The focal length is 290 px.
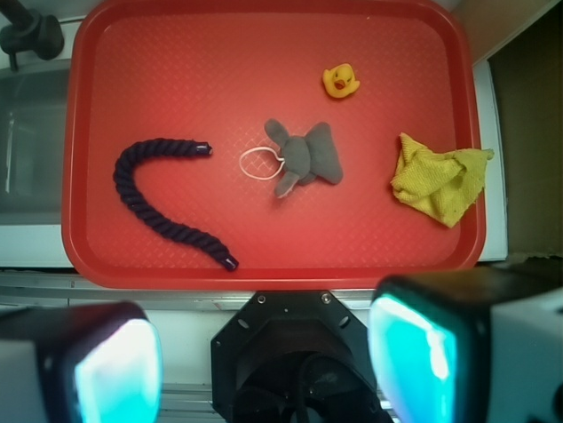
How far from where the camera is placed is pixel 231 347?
0.258 metres

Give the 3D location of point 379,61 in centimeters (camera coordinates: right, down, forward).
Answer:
(10.2, -15.5, 30.3)

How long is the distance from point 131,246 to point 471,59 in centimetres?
39.8

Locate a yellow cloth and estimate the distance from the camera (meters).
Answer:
[440,183], 0.283 meters

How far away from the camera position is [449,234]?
29.4 cm

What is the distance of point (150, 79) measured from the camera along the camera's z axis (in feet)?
0.931

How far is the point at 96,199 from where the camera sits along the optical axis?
0.272 metres

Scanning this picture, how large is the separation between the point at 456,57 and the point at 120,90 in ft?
1.148

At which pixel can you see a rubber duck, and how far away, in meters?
(341, 83), 0.292 meters

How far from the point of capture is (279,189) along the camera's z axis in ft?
0.887

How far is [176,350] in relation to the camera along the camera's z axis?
0.271 meters

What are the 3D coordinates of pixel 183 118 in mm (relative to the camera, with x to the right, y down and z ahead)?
(-97, -92, 284)

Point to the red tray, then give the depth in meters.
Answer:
[263, 34], 0.295 meters

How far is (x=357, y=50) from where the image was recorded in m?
0.302

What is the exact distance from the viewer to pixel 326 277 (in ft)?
0.890

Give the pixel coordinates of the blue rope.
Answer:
(145,206)

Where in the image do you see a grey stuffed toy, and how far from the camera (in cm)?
[308, 157], 27.4 cm

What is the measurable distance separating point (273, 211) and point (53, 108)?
252 mm

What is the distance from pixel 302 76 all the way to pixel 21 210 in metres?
0.319
